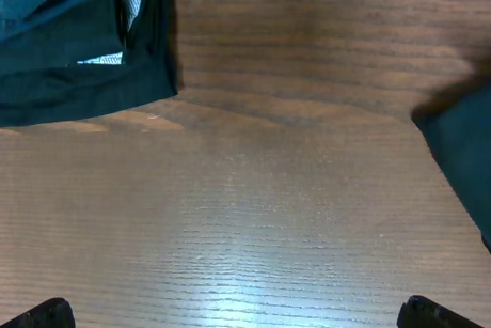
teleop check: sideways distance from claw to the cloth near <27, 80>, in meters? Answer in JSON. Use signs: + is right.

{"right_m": -0.16}

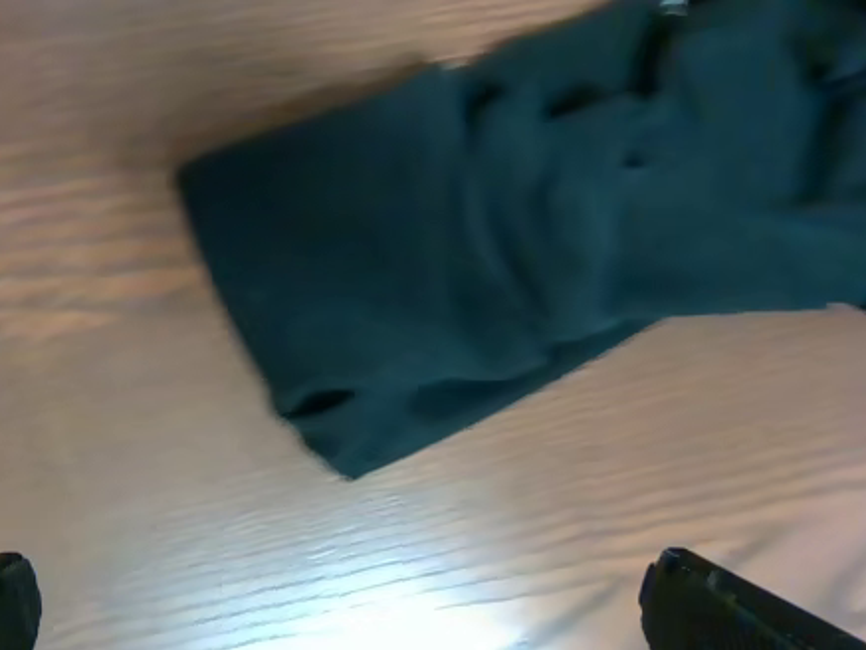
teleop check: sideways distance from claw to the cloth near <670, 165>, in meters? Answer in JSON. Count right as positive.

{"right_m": 0.15}

